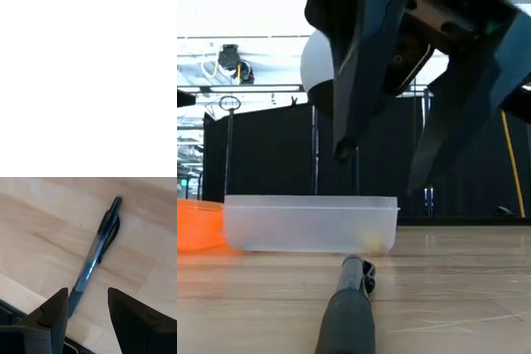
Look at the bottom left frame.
[request] How far from the camera would you say the black pen at x=97, y=253 is, in inches?
[reply] 5in
[request] So is the black pen at x=97, y=253 left of the fingers, or right of them?
[reply] Right
